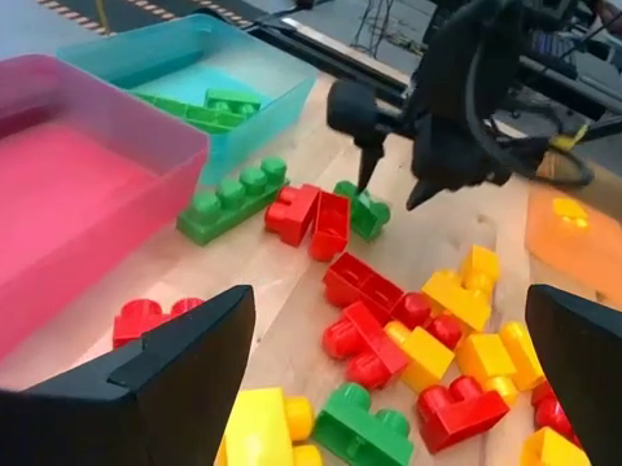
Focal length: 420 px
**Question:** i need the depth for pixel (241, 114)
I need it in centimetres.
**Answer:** 48.8 centimetres.

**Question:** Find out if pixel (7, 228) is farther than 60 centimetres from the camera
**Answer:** No.

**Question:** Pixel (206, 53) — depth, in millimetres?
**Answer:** 630 millimetres.

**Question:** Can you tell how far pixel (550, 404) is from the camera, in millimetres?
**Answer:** 330 millimetres.

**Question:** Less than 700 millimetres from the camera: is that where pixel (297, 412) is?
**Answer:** Yes.

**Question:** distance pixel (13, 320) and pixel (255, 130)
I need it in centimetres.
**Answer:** 29.0 centimetres.

